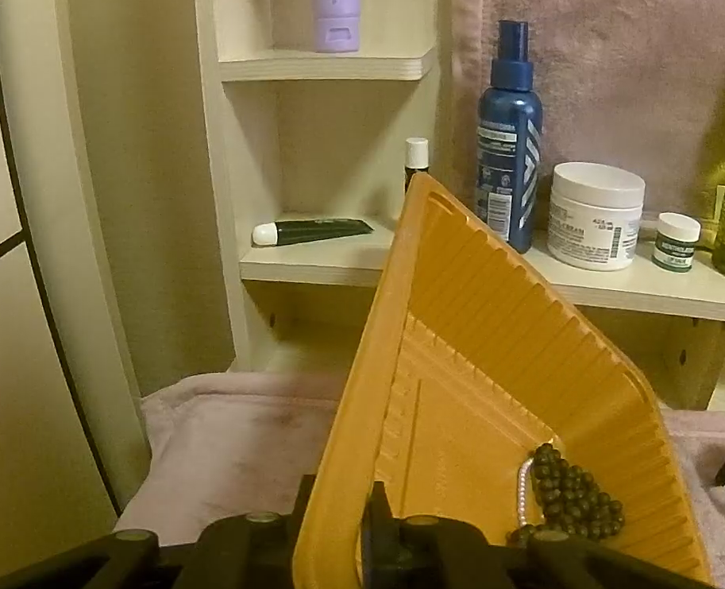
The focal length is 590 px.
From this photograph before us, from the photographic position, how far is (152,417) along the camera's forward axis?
417mm

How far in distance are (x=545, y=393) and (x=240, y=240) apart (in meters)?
0.221

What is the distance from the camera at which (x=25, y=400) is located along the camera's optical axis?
472 millimetres

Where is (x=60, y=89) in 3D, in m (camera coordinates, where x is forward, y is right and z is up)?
(0.404, -0.234, 0.167)

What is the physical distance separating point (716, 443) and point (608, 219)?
0.173 m

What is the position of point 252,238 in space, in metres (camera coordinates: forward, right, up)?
(0.400, -0.075, 0.039)

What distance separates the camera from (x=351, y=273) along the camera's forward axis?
38.5cm

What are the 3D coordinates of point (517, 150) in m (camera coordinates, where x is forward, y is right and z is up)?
(0.353, 0.096, 0.090)

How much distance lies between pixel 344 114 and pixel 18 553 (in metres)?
0.486

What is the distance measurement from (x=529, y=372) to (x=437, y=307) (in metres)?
0.075

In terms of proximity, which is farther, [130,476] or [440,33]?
[130,476]

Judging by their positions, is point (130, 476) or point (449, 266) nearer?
point (449, 266)

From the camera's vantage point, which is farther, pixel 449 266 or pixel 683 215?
pixel 683 215

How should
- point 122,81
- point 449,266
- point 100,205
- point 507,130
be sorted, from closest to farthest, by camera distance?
point 449,266 < point 507,130 < point 122,81 < point 100,205

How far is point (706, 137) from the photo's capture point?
362 mm

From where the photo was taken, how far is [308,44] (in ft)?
1.299

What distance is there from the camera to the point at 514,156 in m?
0.355

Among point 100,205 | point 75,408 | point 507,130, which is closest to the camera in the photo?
point 507,130

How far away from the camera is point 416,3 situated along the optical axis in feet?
1.233

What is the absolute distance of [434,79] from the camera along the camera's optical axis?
0.400m

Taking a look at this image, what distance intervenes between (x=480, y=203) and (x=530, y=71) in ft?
0.304

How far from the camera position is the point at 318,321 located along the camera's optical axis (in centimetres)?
48.8

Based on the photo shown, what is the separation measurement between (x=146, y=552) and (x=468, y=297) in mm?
268
